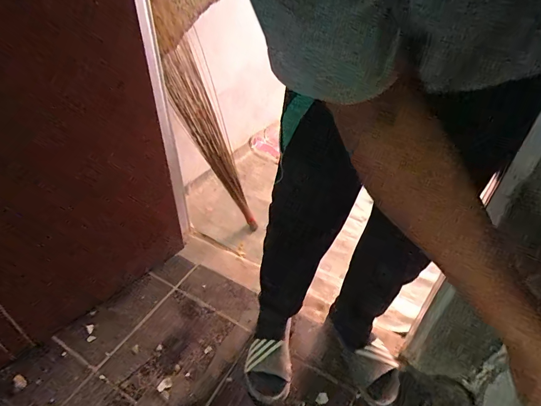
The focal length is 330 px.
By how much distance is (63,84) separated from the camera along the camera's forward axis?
46.8cm

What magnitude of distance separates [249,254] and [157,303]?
1.233 ft

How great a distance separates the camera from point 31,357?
2.913ft

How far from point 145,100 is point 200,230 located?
0.668 metres

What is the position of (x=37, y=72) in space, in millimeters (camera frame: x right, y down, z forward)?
(-269, -151, 382)

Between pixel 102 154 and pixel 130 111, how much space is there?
139mm

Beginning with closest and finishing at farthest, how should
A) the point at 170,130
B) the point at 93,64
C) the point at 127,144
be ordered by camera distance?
the point at 93,64, the point at 127,144, the point at 170,130

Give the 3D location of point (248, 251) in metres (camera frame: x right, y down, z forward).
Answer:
(-0.085, 0.188, 1.292)

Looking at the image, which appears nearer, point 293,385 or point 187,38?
point 293,385

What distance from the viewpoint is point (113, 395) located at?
847mm

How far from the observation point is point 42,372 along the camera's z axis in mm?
870

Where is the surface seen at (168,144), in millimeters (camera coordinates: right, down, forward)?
(-330, -190, 1068)

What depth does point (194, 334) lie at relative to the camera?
39.10 inches

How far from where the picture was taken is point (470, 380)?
82.2 centimetres

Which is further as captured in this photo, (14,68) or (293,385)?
(293,385)

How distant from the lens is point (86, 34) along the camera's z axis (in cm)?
53.8

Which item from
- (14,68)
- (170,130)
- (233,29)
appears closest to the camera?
(14,68)

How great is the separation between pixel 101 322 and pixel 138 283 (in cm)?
15.1

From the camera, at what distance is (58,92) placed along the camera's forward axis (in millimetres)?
460

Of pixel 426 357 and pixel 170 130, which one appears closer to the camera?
pixel 426 357

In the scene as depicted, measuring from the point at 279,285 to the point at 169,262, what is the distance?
57.7 cm

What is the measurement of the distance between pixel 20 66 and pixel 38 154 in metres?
0.169

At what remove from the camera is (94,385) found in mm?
866
